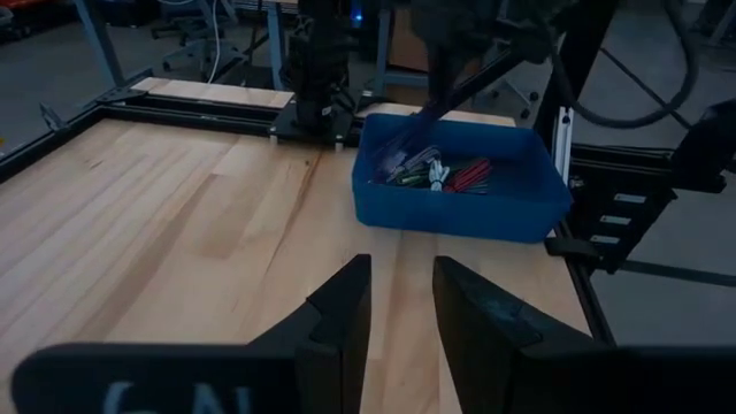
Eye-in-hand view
Question: Identify whether the bin seen at column 461, row 201 is left or right of the gripper in the image. Reply in plain English.
Answer: Right!

Question: If the end effector travels 67 cm straight along where it's pointed, does it stop short of the bin seen at column 461, row 201? (Y/N)
Answer: N

